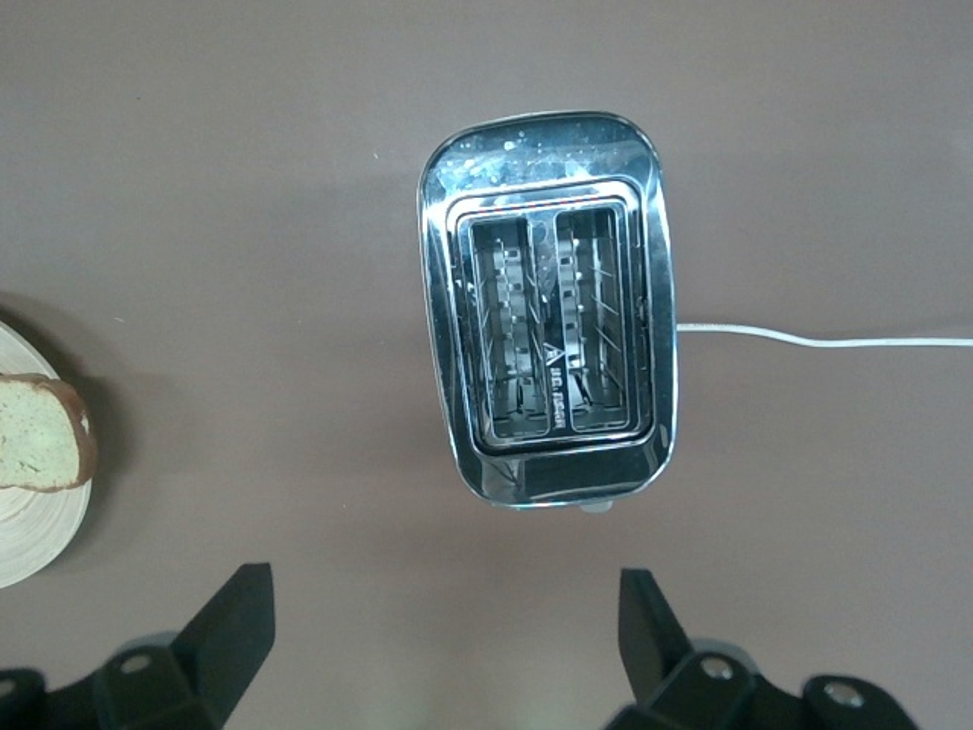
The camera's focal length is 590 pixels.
How wide is the toaster seen at x=548, y=304, so I know how far to open the claw? approximately 15.2 cm
how far the bread seen at x=40, y=434 from the toaster seen at x=548, y=304 approximately 48.4 cm
Estimate depth: the toaster seen at x=548, y=304. approximately 36.8 cm
Estimate depth: the bread seen at x=40, y=434. approximately 52.9 cm
